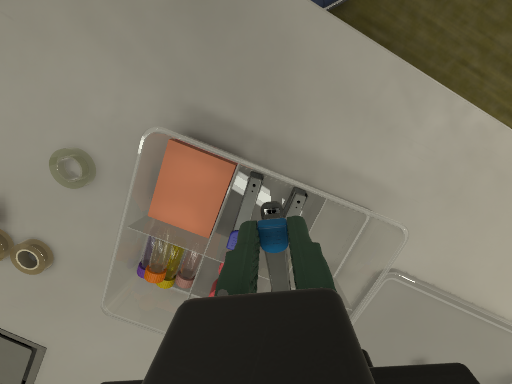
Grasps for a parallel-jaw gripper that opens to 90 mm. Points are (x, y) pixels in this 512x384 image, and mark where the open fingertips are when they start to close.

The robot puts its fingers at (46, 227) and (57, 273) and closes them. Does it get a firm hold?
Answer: No

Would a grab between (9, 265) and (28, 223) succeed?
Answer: No

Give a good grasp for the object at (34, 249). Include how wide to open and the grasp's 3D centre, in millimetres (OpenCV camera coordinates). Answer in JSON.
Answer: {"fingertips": [[21, 238], [49, 269]], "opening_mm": 50, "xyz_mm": [-277, 79, 316]}

